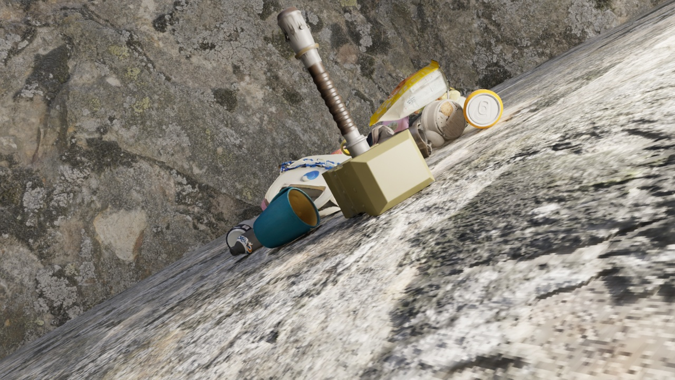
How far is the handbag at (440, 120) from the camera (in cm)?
130.2
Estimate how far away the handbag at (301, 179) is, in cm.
100.3
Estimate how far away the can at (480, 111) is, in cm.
103.9
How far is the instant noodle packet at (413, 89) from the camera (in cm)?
124.9
